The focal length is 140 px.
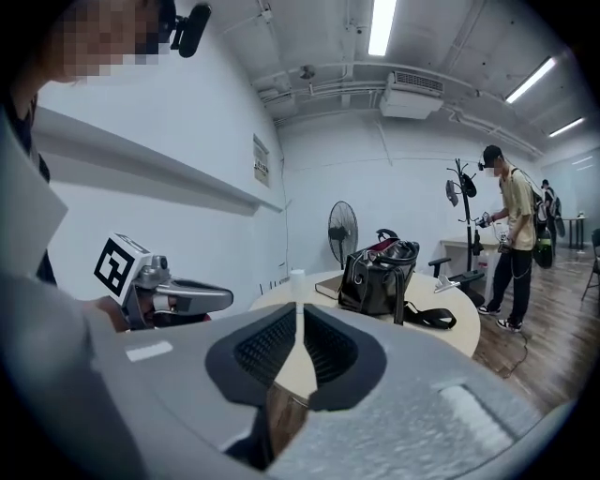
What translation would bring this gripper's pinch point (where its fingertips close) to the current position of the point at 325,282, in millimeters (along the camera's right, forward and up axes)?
(145, 633, -206)

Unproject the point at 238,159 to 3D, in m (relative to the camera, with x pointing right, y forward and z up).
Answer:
(-0.516, 1.047, 0.630)

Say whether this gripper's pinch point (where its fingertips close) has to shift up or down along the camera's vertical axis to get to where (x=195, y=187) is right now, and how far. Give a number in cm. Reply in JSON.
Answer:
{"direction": "up", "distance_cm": 37.0}

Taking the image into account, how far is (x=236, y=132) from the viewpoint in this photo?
100.8 cm

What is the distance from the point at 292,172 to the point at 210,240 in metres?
1.703

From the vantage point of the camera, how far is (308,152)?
2.085 m

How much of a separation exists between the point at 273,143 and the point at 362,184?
1466 millimetres

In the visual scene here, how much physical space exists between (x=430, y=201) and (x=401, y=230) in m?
0.714

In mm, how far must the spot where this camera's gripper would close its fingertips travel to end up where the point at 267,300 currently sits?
662

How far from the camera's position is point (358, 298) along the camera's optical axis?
1.308 ft

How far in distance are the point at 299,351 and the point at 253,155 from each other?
1663 mm

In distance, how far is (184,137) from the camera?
1.735ft

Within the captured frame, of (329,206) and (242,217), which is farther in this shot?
(329,206)

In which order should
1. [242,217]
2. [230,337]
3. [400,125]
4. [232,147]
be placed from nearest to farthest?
[230,337]
[232,147]
[242,217]
[400,125]

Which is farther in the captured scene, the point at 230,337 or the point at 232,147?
the point at 232,147

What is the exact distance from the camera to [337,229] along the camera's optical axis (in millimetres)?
1755

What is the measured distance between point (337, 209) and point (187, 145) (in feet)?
5.179

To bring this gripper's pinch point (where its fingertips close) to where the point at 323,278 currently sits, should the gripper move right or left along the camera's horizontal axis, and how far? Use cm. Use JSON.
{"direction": "right", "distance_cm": 16.8}

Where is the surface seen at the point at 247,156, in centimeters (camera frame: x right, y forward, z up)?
(-49.8, 117.6, 73.9)

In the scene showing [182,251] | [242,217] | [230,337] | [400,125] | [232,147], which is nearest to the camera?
[230,337]

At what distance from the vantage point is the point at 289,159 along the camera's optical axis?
2148 mm

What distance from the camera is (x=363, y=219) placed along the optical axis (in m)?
1.953

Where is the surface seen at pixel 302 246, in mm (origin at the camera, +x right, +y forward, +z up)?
(30, 2112, -166)

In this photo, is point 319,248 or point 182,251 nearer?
point 182,251

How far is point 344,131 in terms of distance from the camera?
195.4cm

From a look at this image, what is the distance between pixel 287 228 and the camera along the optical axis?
2.153 m

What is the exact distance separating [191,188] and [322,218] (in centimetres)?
166.9
